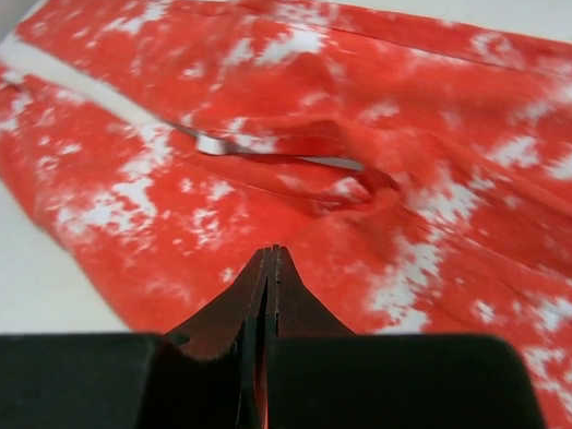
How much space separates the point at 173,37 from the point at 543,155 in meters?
0.438

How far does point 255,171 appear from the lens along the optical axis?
37.0 cm

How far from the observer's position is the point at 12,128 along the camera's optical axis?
1.821 feet

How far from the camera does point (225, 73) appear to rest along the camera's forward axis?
45.1 centimetres

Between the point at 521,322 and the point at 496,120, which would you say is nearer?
the point at 521,322

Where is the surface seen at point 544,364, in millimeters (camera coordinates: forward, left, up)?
(249, -149, -86)

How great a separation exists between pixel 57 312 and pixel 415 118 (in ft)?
1.191

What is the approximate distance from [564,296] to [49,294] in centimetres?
42.3

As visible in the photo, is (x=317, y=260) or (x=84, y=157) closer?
(x=317, y=260)

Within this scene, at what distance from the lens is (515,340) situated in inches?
10.20

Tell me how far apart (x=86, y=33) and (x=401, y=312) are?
60.7 cm

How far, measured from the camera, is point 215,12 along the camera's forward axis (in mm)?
526

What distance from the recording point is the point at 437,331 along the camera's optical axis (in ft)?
0.903

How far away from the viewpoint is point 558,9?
1.182 feet

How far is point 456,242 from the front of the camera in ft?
0.955

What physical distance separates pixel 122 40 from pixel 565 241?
0.565 meters

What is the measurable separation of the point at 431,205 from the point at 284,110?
16.7 cm

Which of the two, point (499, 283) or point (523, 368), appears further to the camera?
point (499, 283)

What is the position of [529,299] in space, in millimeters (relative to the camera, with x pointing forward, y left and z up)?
(264, -150, -52)

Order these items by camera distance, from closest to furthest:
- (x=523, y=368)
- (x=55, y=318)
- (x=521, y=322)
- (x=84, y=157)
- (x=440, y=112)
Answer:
(x=523, y=368), (x=521, y=322), (x=440, y=112), (x=55, y=318), (x=84, y=157)

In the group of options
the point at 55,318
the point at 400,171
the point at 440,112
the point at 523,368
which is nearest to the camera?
the point at 523,368

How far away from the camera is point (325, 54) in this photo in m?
0.409

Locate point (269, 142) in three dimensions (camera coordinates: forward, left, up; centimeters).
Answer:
(36.0, 1.4, 6.0)
